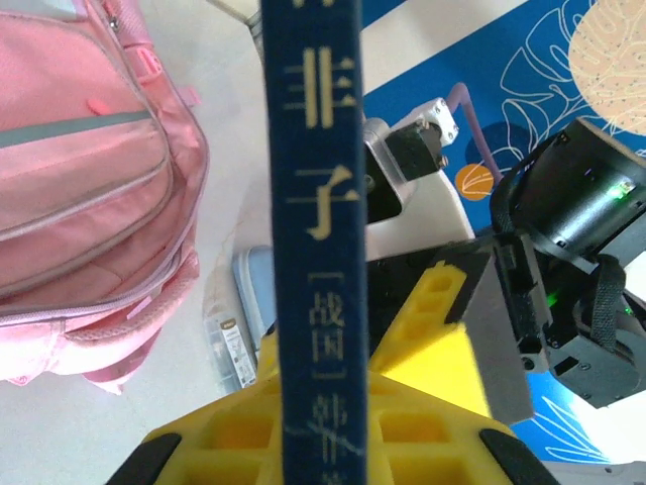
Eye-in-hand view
> Figure out the depth difference between the point at (x=121, y=356) and the closer point at (x=405, y=294)
(Unit: millimeters)
97
> Please report the distance between the lens and the point at (x=405, y=146). (Unit: millimeters)
169
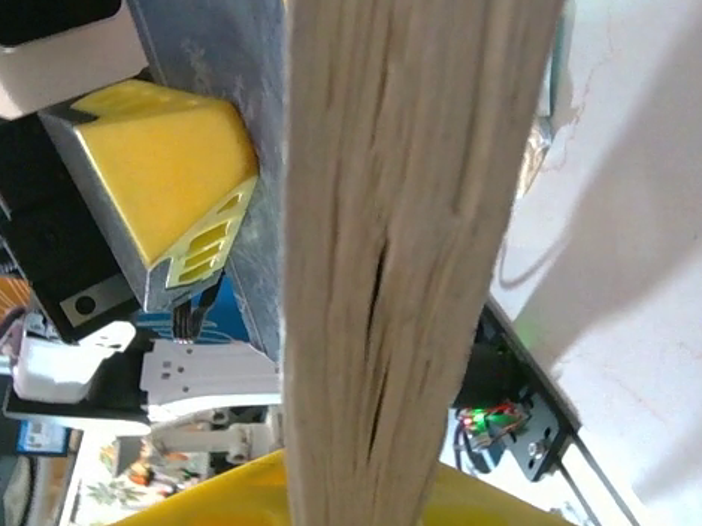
> Figure out the depth difference between the point at (x=684, y=230) and the closer point at (x=102, y=136)
(Unit: millimeters)
261
> Please report the distance between the lens and the point at (x=459, y=414). (Unit: millimeters)
565
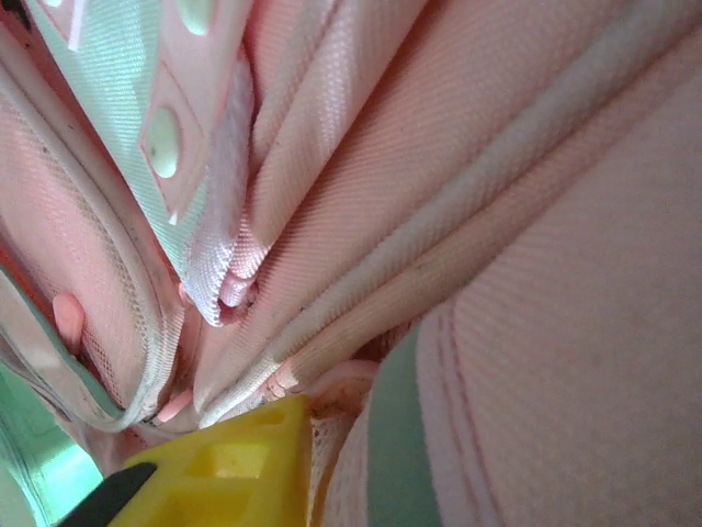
> Please report the distance between the lens and the point at (x=331, y=310). (Unit: millimeters)
96
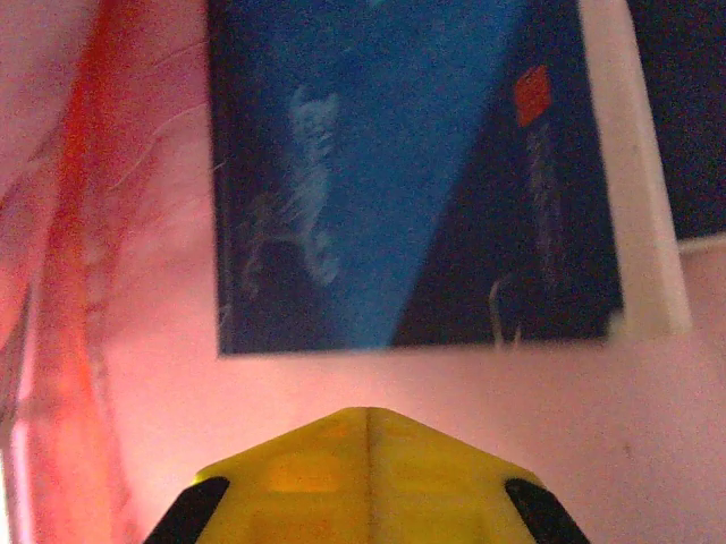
> Please report the distance between the lens and the point at (x=270, y=465). (Unit: millimeters)
70
